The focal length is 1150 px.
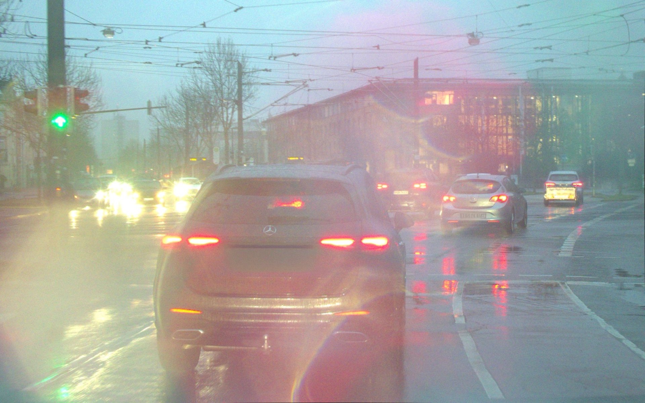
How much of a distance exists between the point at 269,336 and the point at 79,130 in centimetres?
1564

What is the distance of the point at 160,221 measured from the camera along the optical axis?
7712 millimetres

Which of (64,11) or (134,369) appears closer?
(134,369)

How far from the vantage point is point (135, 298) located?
304 inches

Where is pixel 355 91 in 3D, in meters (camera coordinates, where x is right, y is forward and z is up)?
(0.23, 7.70, 0.71)

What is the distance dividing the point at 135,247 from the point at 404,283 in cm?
181

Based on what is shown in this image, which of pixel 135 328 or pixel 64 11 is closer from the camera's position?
pixel 135 328

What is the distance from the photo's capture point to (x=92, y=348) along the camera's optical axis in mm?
7705

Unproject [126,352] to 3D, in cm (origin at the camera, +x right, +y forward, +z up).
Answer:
(-129, 762, -102)

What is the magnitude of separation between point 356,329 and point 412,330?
1.20 ft

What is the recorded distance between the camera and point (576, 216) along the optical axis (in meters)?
48.5

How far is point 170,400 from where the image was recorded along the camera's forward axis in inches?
298

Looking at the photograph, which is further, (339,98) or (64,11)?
(64,11)

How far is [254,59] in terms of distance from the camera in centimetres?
766

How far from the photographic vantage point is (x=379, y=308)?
7517mm

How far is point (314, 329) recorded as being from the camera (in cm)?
758

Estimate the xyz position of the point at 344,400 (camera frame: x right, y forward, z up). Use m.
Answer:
(0.16, 7.58, -1.33)

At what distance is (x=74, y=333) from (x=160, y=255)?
0.80 m

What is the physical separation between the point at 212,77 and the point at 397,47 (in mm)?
1242

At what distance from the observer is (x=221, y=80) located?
25.4 feet

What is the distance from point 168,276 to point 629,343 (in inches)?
200
